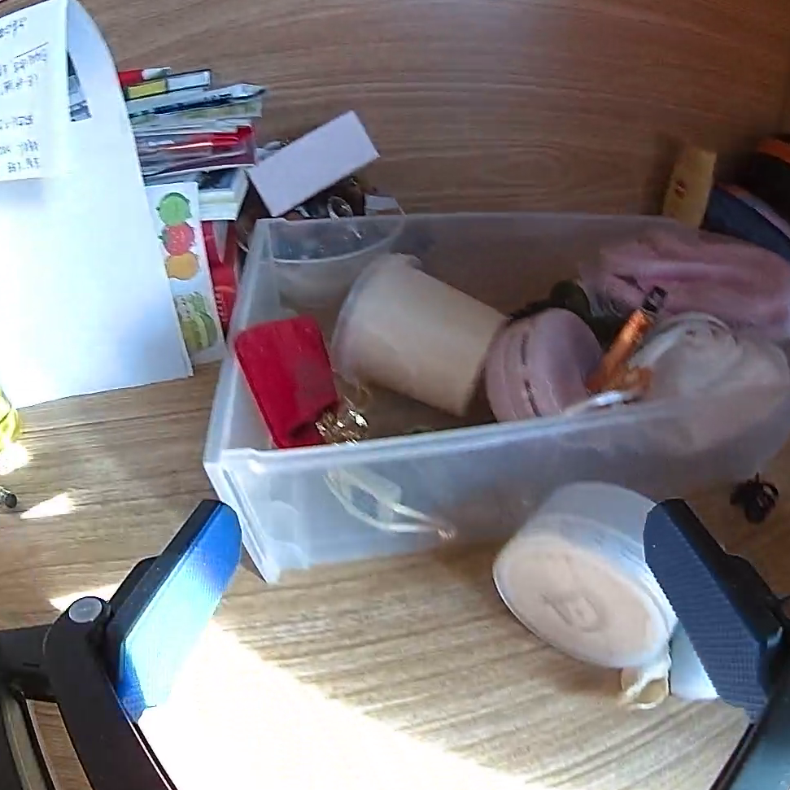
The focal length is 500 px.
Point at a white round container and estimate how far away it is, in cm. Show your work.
Position in the image: (413, 334)
Endpoints: (344, 303), (483, 362)
Apparent size = sqrt((483 - 344)**2 + (362 - 303)**2) = 151 px
Physical size ~ 6.5 cm
Distance from the camera = focal length * physical size / apparent size = 500 * 6.5 / 151 = 21.5 cm
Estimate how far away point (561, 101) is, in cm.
35.0
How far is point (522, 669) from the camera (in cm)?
15.7
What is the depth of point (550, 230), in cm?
28.0
